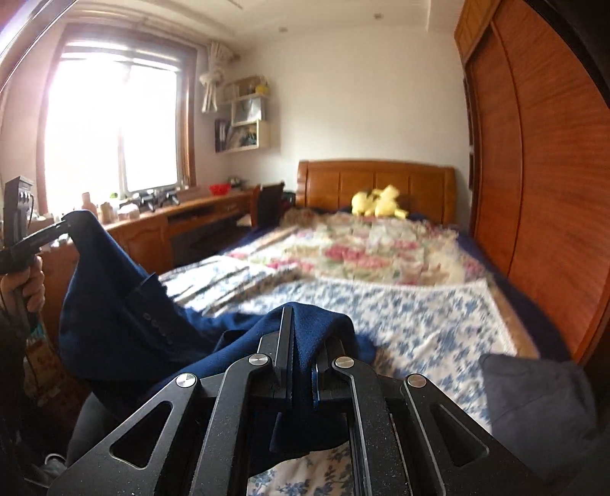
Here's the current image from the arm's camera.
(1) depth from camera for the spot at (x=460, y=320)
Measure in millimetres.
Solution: 574 millimetres
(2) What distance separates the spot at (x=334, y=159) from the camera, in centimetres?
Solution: 206.3 centimetres
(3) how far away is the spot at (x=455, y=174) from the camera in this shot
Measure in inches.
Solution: 65.0 inches
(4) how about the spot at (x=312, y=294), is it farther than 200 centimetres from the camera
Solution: Nope
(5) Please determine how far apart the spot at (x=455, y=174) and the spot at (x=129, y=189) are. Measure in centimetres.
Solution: 277.2 centimetres
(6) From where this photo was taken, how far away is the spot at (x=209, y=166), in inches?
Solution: 86.0 inches
